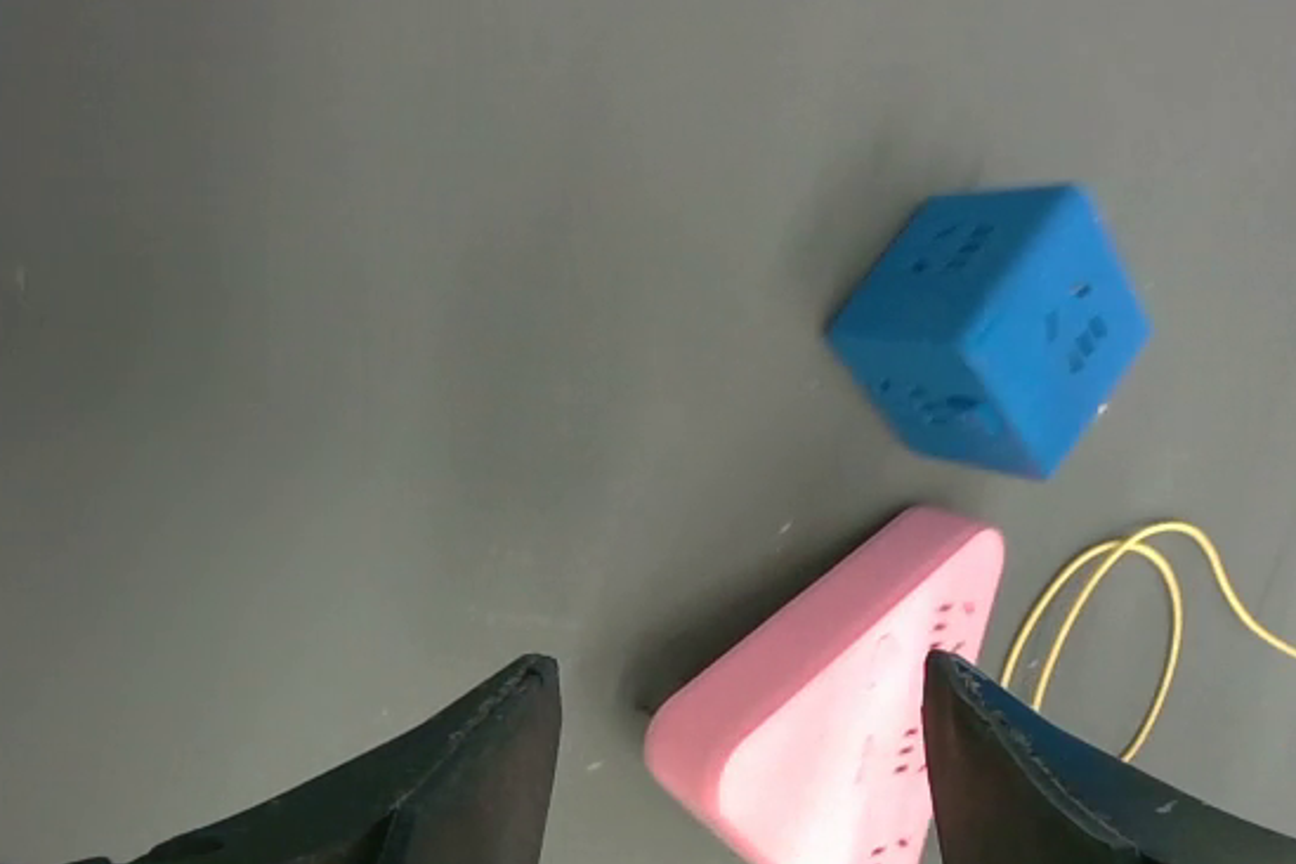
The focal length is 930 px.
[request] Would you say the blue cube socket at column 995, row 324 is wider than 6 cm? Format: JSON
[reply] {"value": true}
